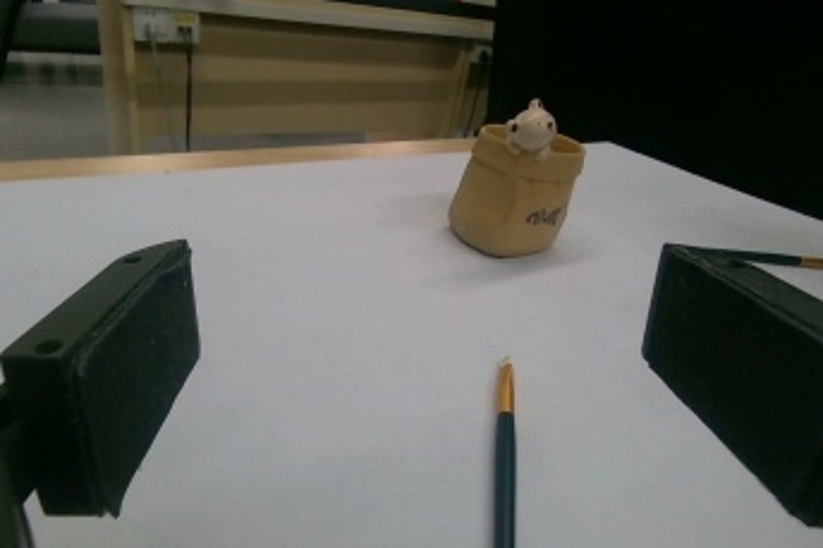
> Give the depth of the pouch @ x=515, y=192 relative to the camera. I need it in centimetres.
34.3 centimetres.
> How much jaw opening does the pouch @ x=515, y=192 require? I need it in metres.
0.075 metres.
